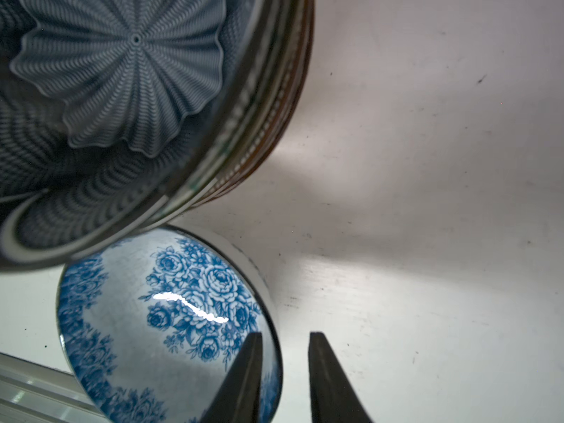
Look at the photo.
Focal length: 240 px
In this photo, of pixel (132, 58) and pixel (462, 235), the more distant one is pixel (462, 235).
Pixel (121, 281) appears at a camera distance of 0.13m.
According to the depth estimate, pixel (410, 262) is 0.14m from the camera.
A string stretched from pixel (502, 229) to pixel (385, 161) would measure 0.07m.
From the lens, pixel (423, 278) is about 0.14m away.
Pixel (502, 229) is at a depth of 0.12m.
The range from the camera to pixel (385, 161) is 0.13m.
